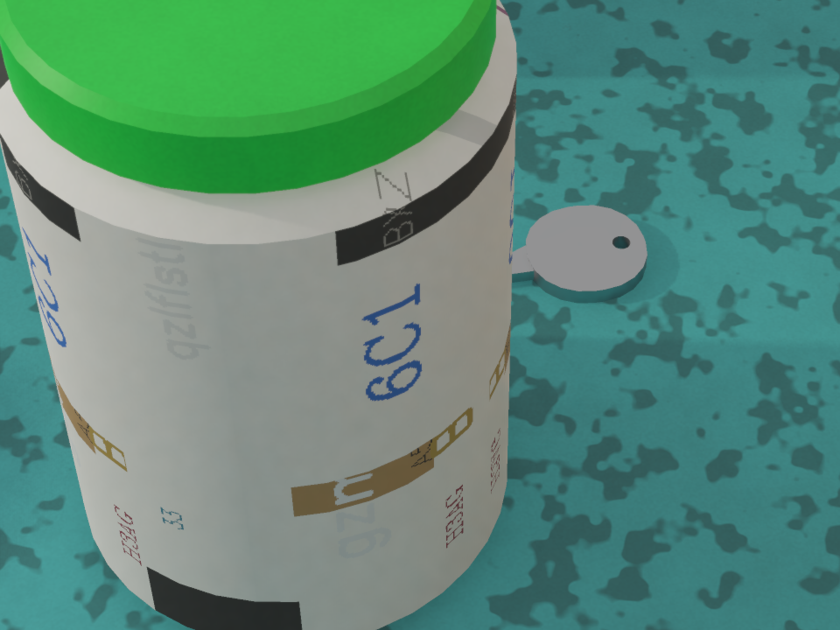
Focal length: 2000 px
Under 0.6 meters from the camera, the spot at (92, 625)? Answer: Yep
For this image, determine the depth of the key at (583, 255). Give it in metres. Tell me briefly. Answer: Its depth is about 0.439 meters.
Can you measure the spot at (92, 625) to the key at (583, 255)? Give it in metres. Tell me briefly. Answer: roughly 0.135 meters
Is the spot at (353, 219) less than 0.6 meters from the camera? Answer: Yep
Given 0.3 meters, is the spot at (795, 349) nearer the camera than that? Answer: Nope
